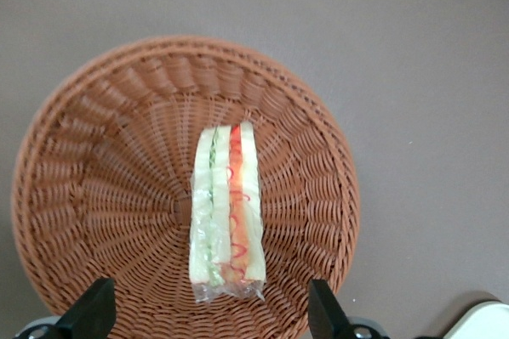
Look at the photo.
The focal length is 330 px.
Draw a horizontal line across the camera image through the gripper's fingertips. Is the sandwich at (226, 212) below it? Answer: No.
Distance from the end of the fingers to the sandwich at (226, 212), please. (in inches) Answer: About 3.7 in from the sandwich at (226, 212).
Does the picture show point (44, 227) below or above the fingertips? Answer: In the picture, point (44, 227) is above the fingertips.
